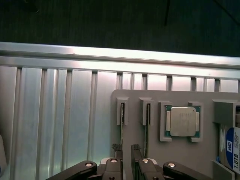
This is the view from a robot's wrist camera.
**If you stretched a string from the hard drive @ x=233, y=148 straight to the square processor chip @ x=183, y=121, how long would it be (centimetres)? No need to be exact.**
7 cm

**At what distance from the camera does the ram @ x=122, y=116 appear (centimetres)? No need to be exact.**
21 cm

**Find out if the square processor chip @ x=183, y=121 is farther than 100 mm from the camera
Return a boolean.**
True

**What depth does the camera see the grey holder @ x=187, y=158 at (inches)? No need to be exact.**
9 in

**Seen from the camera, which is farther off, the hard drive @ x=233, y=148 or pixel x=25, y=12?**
Pixel x=25, y=12

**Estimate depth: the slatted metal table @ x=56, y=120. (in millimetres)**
234 mm

